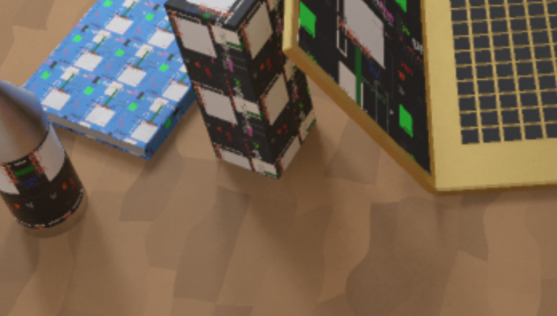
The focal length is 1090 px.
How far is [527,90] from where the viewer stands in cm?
99.8

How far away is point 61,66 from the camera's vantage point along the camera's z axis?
1102 millimetres

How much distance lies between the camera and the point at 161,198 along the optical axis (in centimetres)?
100.9

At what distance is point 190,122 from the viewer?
1.057 metres

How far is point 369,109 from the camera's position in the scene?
2.914 feet

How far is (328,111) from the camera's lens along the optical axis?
40.85 inches

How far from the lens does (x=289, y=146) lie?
3.269 ft

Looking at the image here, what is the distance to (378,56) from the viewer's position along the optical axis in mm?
939

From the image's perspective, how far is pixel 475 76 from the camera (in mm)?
1018
